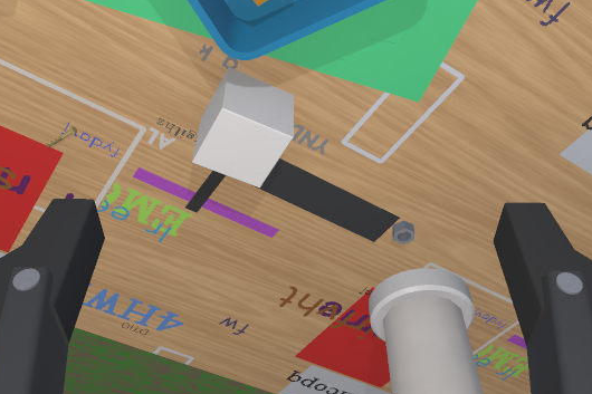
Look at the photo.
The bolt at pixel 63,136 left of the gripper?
yes
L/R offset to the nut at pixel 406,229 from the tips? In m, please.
For the nut at pixel 406,229: 0.078 metres to the right.
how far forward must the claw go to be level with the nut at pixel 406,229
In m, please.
0.231 metres forward.
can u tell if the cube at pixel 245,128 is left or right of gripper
Confirmed: left.
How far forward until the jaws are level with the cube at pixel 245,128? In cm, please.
That'd be 19.3 centimetres.
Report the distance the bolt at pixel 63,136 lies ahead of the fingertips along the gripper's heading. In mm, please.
Around 234 millimetres to go.
